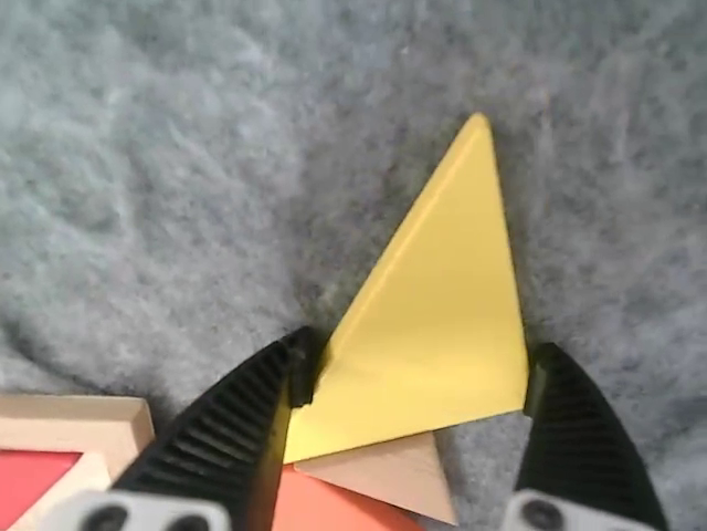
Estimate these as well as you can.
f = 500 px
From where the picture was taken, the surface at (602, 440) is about 8.8 cm away.
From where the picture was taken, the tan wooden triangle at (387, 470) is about 13.2 cm away.
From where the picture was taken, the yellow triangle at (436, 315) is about 10.7 cm away.
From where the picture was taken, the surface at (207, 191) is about 10.6 cm away.
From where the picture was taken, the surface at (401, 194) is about 10.4 cm away.
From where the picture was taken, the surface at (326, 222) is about 10.7 cm away.
